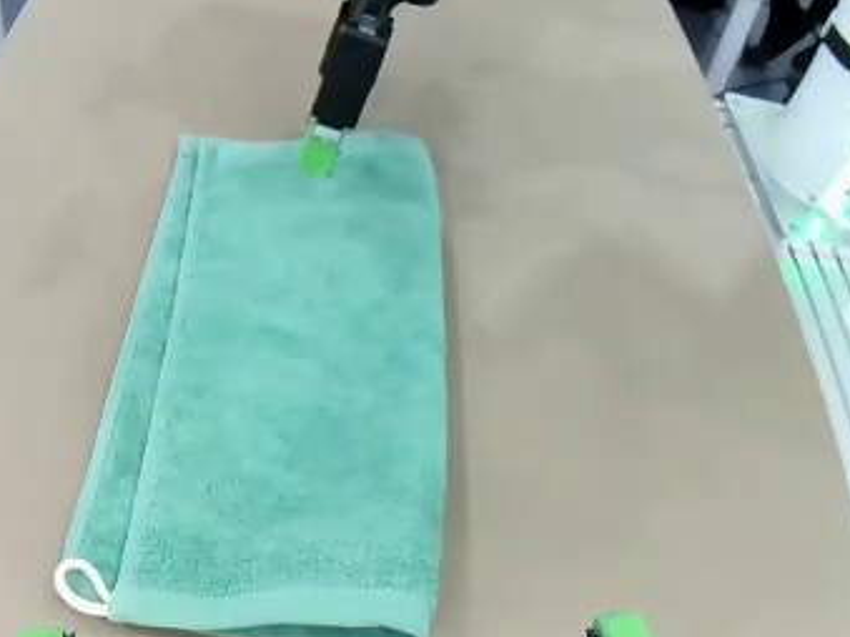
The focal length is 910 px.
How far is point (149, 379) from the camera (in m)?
0.484
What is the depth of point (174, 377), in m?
0.483
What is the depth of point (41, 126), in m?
0.607
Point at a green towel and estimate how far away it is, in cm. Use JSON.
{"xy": [264, 490], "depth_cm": 45.0}
